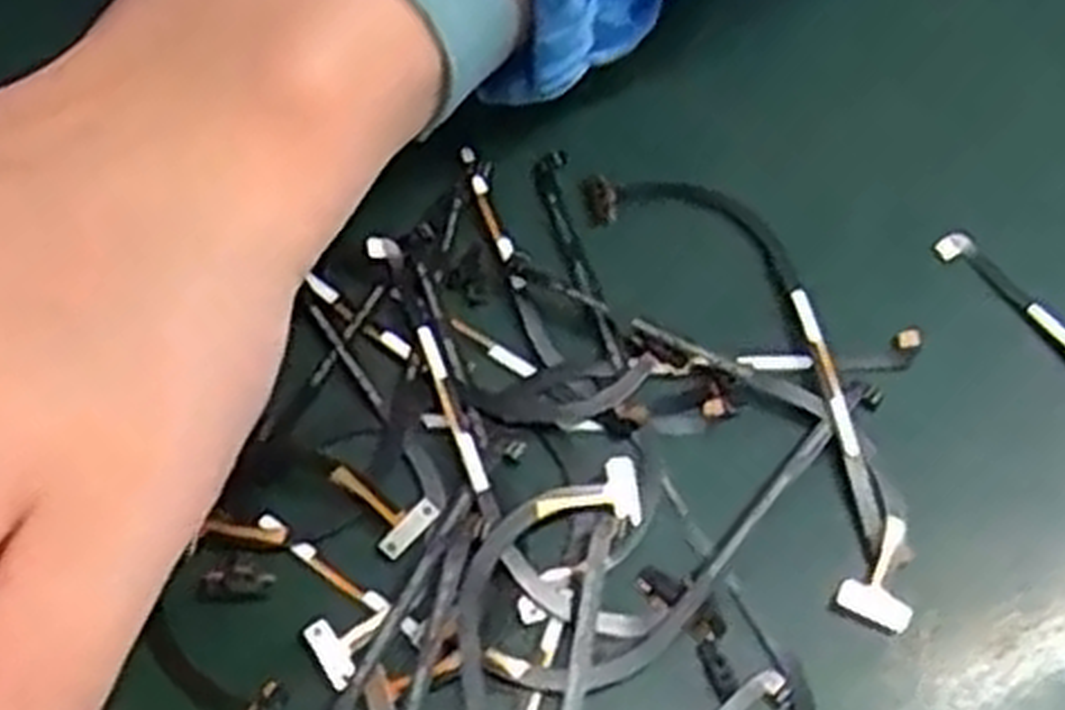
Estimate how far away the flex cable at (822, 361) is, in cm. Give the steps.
Endpoints: (627, 183), (907, 630)
Physical size ≈ 9.0 cm
Apparent size = √((907 - 627)² + (630 - 183)²) = 527 px
Focal length ≈ 1290 px
Distance from the camera = focal length · physical size / apparent size = 1290 · 9.0 / 527 = 22.0 cm
